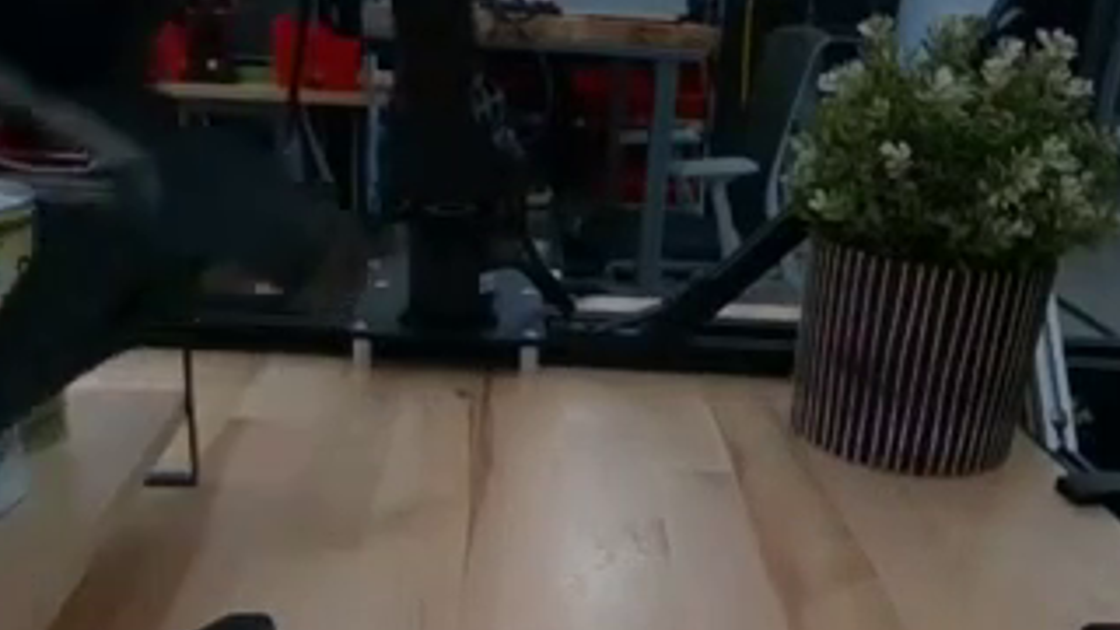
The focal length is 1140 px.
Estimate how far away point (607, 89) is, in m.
2.879
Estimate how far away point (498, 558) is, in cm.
48.9
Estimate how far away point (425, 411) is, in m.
0.643
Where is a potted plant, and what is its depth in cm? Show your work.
Position in the image: (953, 183)
Endpoints: (953, 19), (953, 474)
Size in the image = 474 - 19 = 455 px
Real size ≈ 23.2 cm
Distance from the camera = focal length · real size / size in the image = 1140 · 23.2 / 455 = 58.1 cm
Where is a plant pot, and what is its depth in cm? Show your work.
Position in the image: (915, 348)
Endpoints: (800, 353), (1030, 373)
Size in the image = √((1030 - 800)² + (373 - 353)²) = 231 px
Real size ≈ 12.1 cm
Distance from the camera = focal length · real size / size in the image = 1140 · 12.1 / 231 = 59.7 cm
